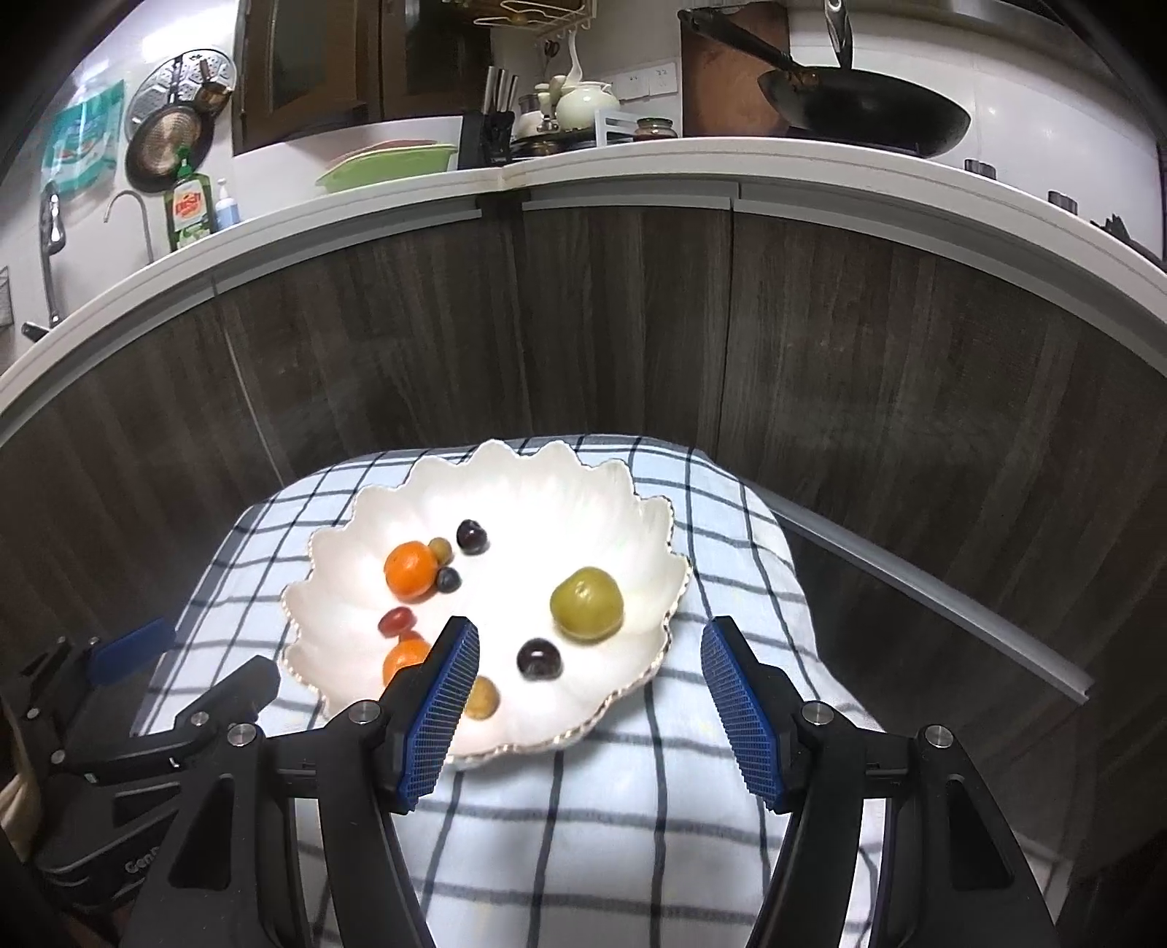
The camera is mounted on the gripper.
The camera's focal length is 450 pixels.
Q: How wide does the green plum located at column 585, row 603 measure, in mm? Just the number.
A: 48
Q: Work out how far the green plum located at column 585, row 603 is from the camera's viewpoint. I need it in mm. Just the number.
A: 277
Q: Which of these two is further from the camera: the oranges located at column 409, row 569, the dark plum located at column 540, row 658?
A: oranges
